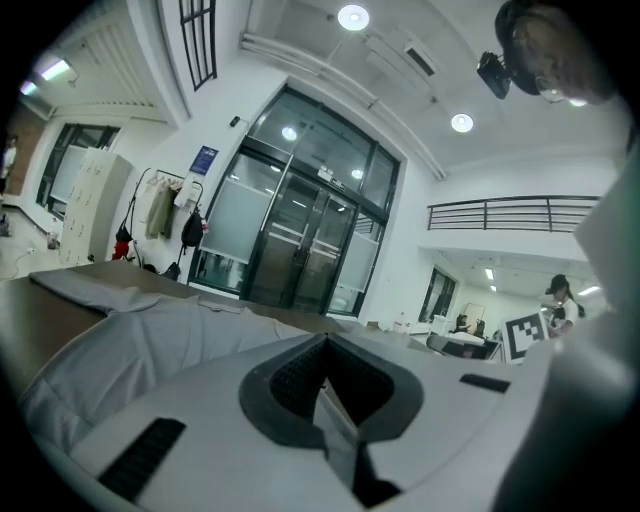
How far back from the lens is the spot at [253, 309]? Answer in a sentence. The z-distance from the camera to the spot at [253, 309] is 2.0 feet.
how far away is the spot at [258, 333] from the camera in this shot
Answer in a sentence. As far as I can tell, the spot at [258, 333] is 1.4 feet from the camera.
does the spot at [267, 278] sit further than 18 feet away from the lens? no
